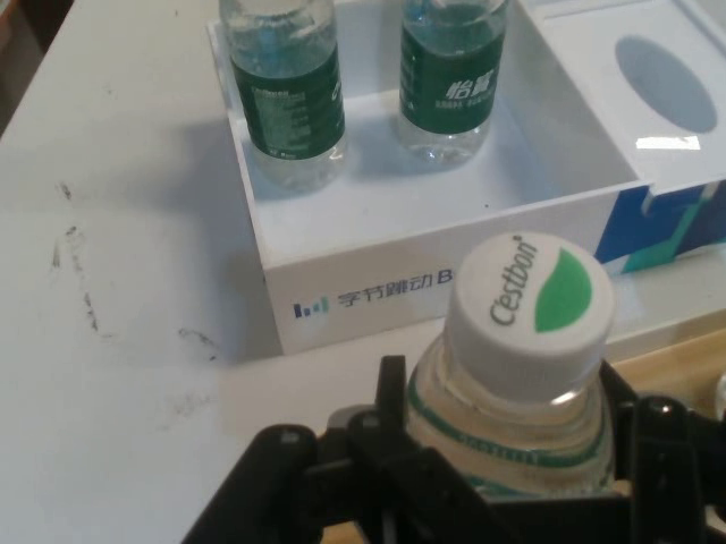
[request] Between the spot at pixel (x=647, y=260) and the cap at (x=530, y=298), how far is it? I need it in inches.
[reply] 11.0
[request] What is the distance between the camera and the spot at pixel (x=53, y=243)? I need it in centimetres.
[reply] 41.8
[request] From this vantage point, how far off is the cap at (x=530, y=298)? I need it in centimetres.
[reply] 14.2
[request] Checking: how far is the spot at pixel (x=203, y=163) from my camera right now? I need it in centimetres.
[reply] 45.6
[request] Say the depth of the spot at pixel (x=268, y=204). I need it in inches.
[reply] 16.9
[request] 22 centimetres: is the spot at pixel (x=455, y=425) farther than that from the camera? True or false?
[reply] false
